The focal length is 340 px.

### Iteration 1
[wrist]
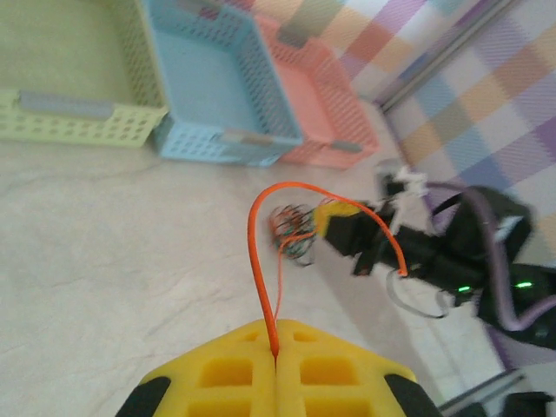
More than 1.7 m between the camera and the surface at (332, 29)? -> No.
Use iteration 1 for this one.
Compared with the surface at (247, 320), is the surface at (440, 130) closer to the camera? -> No.
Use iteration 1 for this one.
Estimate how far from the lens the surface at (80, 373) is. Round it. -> Approximately 0.30 m.

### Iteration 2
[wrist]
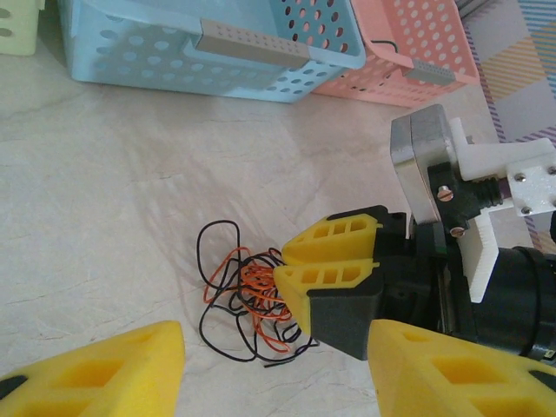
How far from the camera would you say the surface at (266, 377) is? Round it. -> Approximately 0.24 m.
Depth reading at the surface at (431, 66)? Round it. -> Approximately 0.33 m.
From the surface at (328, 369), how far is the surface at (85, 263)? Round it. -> Approximately 0.20 m.

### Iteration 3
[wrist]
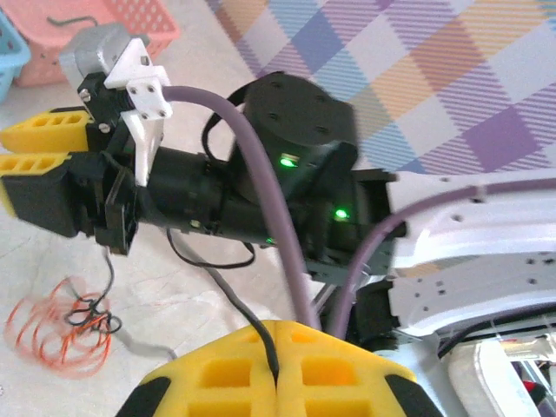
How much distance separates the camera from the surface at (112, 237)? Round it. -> Approximately 0.21 m.
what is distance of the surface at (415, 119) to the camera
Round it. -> Approximately 0.65 m.

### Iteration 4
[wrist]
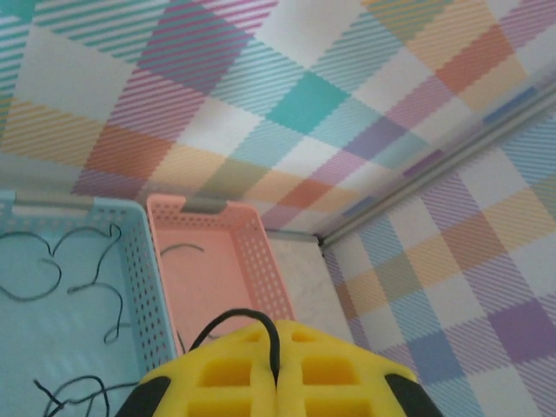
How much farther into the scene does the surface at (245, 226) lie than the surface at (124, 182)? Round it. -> Approximately 0.14 m.
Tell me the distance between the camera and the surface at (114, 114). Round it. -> Approximately 0.39 m.
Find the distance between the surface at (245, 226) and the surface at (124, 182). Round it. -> Approximately 0.22 m.
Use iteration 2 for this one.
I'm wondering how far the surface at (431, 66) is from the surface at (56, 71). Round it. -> Approximately 0.32 m.

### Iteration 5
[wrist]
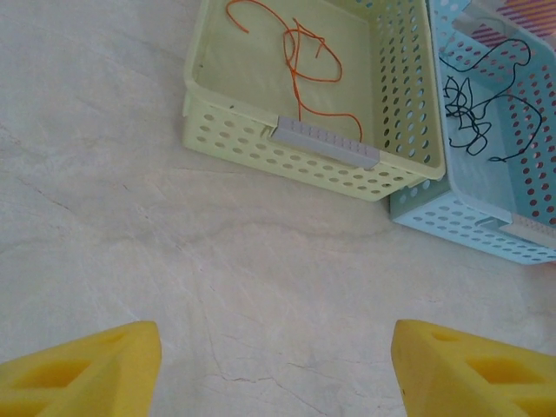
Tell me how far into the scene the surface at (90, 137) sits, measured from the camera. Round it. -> Approximately 0.26 m.
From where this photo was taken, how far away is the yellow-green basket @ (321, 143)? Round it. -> Approximately 0.23 m.
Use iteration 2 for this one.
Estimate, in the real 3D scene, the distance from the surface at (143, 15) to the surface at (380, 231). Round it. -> Approximately 0.17 m.
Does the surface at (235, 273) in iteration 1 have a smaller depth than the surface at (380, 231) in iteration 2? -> No.
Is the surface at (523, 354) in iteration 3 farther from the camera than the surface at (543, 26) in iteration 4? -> Yes.
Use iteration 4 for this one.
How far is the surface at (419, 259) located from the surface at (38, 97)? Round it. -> Approximately 0.71 m.
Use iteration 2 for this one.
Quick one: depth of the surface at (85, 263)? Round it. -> Approximately 0.20 m.
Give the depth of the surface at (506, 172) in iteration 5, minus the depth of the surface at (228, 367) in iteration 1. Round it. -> 0.36 m.
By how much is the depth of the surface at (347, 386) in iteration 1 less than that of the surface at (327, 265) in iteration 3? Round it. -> 0.17 m.
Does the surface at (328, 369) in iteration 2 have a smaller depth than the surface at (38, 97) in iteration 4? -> Yes.
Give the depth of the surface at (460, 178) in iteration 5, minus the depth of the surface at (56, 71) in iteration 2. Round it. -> 0.18 m.
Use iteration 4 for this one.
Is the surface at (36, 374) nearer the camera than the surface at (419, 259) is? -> Yes.
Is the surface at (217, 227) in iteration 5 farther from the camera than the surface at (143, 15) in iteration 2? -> Yes.
